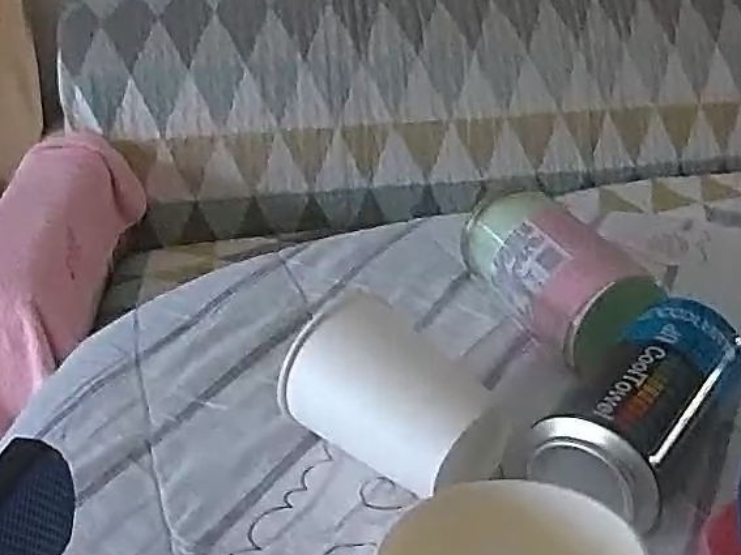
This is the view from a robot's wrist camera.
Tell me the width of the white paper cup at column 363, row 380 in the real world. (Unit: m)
~0.059 metres.
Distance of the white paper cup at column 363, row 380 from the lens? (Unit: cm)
~33.4 centimetres.
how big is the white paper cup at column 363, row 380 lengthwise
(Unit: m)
~0.102 metres.
